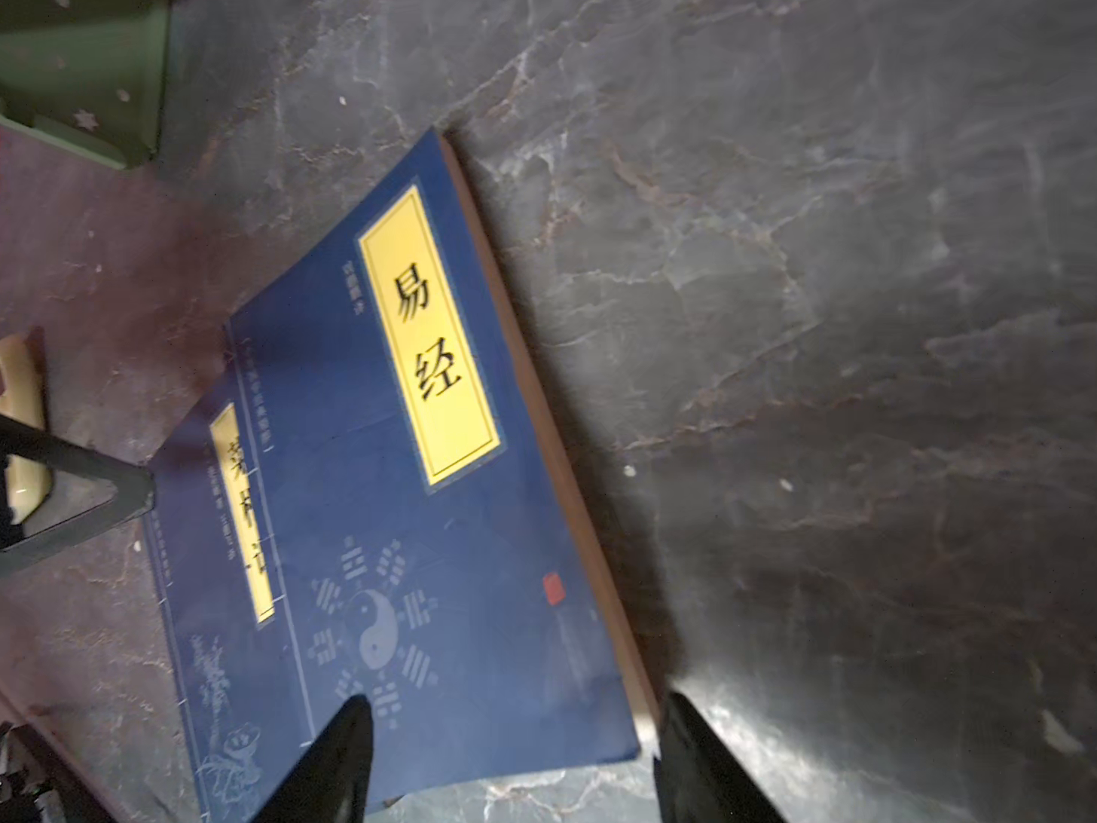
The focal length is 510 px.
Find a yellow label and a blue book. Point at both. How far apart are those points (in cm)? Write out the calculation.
Yellow label: at (453, 424), depth ≈ 16.0 cm
Blue book: at (377, 553), depth ≈ 17.5 cm
Difference across the image ≈ 4.9 cm
Depth difference = 17.5 - 16.0 = 1.5 cm
Straight-line distance = sqrt(difference across the image^2 + depth difference^2) = sqrt(4.9^2 + 1.5^2) = 5.1 cm
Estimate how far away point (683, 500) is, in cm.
13.5
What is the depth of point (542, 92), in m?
0.160
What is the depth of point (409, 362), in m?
0.172
